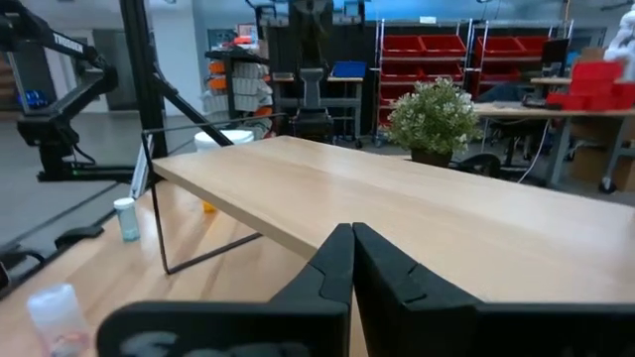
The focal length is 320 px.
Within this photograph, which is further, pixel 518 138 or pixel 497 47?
pixel 497 47

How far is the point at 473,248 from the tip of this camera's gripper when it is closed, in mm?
100

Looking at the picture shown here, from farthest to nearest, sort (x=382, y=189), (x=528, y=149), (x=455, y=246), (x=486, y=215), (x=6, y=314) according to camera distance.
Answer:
(x=528, y=149) → (x=6, y=314) → (x=382, y=189) → (x=486, y=215) → (x=455, y=246)

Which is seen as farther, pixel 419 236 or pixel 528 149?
pixel 528 149

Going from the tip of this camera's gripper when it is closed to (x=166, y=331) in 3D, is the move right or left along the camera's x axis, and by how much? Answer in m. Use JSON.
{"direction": "left", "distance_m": 0.027}

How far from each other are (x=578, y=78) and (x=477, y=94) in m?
1.92

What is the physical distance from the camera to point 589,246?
6.83 inches

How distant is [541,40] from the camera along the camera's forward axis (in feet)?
13.72

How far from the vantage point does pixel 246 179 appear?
0.964 feet

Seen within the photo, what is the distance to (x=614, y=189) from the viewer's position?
283.3cm

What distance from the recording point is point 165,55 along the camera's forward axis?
4.73 metres

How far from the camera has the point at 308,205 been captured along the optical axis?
0.772 ft

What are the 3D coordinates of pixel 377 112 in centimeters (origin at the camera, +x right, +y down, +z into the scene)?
(76.4, -88.1, 418.1)

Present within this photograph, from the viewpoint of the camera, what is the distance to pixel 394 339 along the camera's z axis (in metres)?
0.06

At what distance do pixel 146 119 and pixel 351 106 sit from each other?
148.28 inches

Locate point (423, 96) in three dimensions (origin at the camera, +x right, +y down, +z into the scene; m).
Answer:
(0.201, -0.161, 0.619)

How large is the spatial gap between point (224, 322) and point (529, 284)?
154 millimetres

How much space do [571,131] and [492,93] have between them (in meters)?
0.81

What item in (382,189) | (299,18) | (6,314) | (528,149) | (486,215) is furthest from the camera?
(528,149)

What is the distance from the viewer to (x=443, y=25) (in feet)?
13.71

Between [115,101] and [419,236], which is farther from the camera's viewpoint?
[115,101]

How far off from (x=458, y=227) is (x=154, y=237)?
17.66 inches

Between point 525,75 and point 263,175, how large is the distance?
504.3 centimetres

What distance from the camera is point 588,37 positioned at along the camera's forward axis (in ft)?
13.20

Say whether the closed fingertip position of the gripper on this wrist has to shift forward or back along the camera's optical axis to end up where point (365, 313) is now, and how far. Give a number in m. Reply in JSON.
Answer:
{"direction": "back", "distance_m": 0.025}

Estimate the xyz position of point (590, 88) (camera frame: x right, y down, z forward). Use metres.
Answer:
(2.071, -0.697, 2.418)

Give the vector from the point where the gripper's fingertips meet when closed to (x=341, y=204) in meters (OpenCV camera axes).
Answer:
(0.006, 0.000, 0.128)
